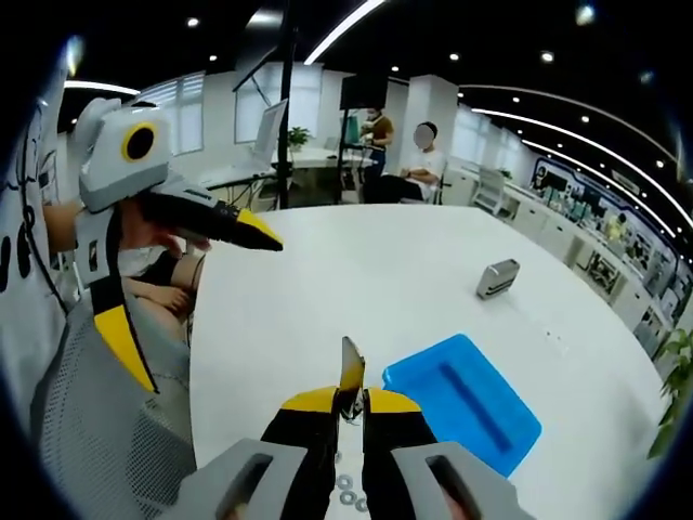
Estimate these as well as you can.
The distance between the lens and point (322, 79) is 3.02 meters.
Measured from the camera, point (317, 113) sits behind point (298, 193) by 0.89 meters.
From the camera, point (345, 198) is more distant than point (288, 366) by 1.98 meters.
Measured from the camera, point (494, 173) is 2.08 meters away.
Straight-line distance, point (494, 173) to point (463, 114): 2.68 meters.
